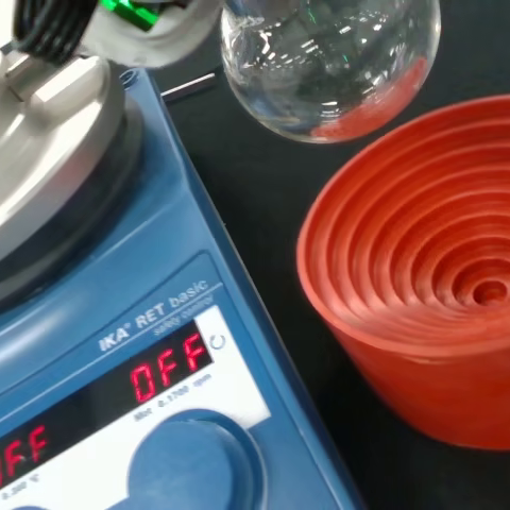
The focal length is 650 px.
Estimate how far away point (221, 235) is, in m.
0.23
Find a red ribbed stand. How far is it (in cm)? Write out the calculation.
Pixel: (408, 257)
Opposite edges: (409, 123), (409, 421)
Apparent span = 421 − 123 = 298 px
Physical span ≈ 9.5 cm
Depth = focal length × physical span ÷ apparent span = 650 × 9.5 ÷ 298 = 20.7 cm
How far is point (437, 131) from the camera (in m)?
0.21
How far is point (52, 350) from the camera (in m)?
0.23
